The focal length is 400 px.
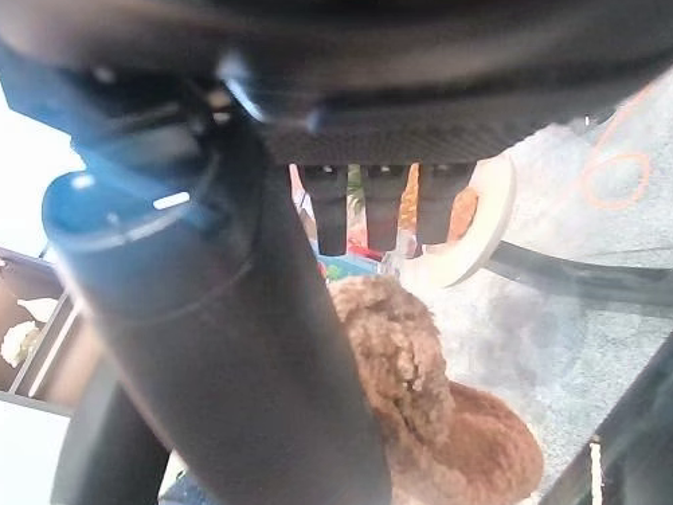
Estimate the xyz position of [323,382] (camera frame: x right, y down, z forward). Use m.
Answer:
(-0.002, 0.022, 0.067)

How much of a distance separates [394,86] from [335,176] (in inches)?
2.48

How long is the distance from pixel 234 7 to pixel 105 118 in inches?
0.84

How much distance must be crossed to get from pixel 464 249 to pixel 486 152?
0.399 m

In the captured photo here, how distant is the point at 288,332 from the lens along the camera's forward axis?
0.200ft

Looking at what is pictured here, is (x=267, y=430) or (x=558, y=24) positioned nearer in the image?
(x=558, y=24)

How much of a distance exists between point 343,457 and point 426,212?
7.8 centimetres

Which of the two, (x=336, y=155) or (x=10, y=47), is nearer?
(x=10, y=47)

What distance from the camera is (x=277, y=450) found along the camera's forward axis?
0.068m

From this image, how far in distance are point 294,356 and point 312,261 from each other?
15 mm

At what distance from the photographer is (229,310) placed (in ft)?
0.180

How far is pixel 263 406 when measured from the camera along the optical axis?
0.209 feet

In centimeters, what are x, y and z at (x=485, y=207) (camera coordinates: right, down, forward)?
(16.7, -5.0, 45.9)

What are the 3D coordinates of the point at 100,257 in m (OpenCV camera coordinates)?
(-0.029, 0.001, 0.050)

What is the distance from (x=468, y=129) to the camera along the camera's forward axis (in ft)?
0.201

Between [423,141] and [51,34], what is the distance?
0.165ft

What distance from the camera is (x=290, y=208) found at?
0.204ft

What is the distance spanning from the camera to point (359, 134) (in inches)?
2.49

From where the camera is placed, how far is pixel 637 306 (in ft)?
1.906

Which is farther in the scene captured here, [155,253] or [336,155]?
[336,155]

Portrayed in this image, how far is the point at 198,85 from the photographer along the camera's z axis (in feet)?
0.170
